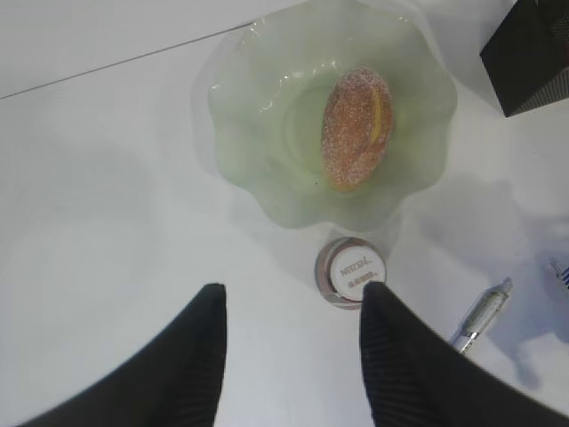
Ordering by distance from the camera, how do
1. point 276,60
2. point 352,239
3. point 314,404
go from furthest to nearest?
point 276,60, point 314,404, point 352,239

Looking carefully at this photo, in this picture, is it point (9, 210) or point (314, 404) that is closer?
point (314, 404)

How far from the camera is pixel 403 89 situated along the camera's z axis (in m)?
0.42

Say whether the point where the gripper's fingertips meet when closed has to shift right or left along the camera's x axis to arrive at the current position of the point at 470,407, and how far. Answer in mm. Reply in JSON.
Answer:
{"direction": "right", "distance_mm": 25}

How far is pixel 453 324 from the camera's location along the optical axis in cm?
40.2

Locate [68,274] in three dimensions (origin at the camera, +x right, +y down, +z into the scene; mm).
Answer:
(-217, 75, 440)

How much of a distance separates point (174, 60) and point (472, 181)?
12.90 inches

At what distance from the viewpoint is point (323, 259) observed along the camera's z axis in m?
0.32

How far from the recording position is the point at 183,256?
1.419 ft

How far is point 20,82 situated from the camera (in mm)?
479

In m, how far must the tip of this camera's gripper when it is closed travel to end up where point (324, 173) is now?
0.29

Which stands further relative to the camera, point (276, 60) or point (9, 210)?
point (9, 210)

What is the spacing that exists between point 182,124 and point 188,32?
0.337ft

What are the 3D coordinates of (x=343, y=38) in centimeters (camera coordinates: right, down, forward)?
(5.7, -15.4, 42.3)

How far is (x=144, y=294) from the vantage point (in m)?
0.43

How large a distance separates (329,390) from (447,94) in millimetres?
285

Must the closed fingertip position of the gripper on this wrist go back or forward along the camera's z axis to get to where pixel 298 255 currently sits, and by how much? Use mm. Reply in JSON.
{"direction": "forward", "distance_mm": 302}

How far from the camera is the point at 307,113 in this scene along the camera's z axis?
441 millimetres

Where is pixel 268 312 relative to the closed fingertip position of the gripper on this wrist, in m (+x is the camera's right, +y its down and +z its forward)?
(-0.017, 0.077, 0.296)

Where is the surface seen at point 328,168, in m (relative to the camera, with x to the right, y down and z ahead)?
(0.039, -0.027, 0.391)

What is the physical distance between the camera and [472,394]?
0.07 meters

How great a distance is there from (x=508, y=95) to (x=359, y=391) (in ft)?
1.00

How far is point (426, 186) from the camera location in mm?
371

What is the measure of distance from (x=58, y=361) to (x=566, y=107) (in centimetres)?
54.9

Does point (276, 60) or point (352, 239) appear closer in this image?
point (352, 239)

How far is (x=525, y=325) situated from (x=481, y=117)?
0.647 ft

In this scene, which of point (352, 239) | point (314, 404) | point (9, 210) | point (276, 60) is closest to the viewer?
point (352, 239)
